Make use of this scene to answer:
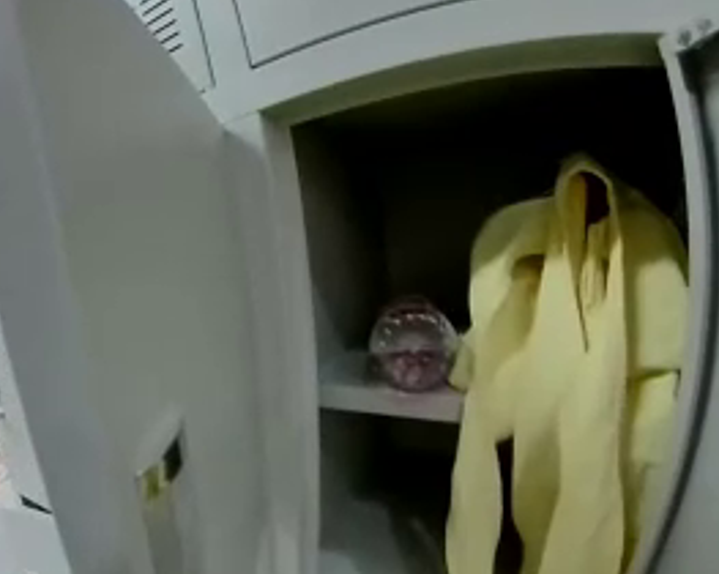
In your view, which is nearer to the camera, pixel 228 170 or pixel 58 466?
pixel 58 466

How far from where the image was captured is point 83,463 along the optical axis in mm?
72

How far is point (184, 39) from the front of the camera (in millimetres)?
298

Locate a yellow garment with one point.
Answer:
[553,400]

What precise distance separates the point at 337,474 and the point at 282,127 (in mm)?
380

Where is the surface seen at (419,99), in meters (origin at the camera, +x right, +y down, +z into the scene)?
(0.052, -0.141, 0.347)

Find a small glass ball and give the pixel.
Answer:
(414, 345)

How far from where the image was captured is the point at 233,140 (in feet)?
0.986

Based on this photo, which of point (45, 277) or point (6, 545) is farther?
point (6, 545)

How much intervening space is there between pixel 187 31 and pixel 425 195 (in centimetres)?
38.9

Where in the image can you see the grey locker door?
[80,266]

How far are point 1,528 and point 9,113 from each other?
0.885 meters

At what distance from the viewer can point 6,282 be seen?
6.9 centimetres

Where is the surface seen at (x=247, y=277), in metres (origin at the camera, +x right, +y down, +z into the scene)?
(-0.078, -0.009, 0.303)

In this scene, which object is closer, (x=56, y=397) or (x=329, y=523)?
(x=56, y=397)

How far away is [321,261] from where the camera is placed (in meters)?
0.420

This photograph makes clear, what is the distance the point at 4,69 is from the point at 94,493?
4.18 inches

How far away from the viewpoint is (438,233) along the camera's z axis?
621 millimetres

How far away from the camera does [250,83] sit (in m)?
0.290

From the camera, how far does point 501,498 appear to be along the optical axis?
0.305 meters
